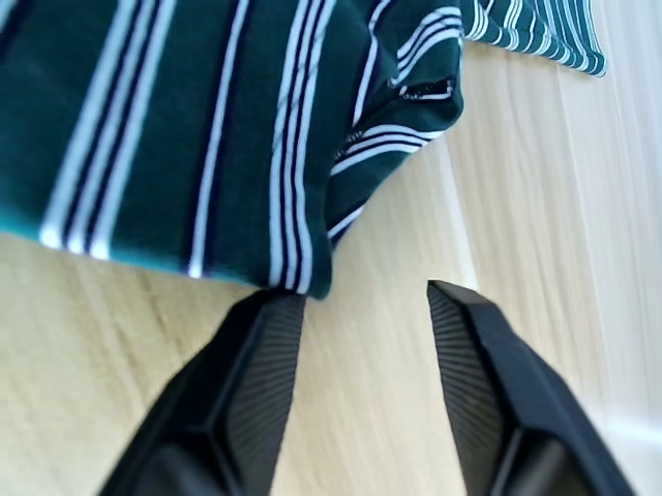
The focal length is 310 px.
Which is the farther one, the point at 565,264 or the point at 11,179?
the point at 565,264

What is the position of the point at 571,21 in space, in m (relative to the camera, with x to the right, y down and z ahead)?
(0.178, -0.184, 0.232)

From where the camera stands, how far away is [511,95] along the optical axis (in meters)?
0.188

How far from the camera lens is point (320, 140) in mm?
98

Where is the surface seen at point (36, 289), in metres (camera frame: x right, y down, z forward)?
(-0.076, 0.006, 0.079)

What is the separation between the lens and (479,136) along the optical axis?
171 millimetres

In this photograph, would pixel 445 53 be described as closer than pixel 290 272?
No

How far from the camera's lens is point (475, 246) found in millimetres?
168

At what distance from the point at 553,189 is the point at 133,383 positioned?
25.7cm

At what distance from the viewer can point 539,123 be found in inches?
8.11

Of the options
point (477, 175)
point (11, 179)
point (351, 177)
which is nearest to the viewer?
point (11, 179)

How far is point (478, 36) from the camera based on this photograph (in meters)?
0.166

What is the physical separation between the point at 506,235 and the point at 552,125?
3.91 inches

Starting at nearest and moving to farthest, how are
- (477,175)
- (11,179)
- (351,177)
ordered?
1. (11,179)
2. (351,177)
3. (477,175)

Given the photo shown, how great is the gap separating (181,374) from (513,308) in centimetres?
18.6

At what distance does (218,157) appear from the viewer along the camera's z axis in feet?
0.267

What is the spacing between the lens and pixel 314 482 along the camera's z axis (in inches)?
4.56

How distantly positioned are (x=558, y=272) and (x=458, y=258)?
106 mm

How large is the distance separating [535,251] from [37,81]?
9.30 inches

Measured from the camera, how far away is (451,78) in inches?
5.15

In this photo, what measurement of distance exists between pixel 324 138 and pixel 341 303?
0.059 m

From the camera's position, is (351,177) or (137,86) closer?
(137,86)

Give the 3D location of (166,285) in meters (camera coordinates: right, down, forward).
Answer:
(-0.049, 0.006, 0.092)
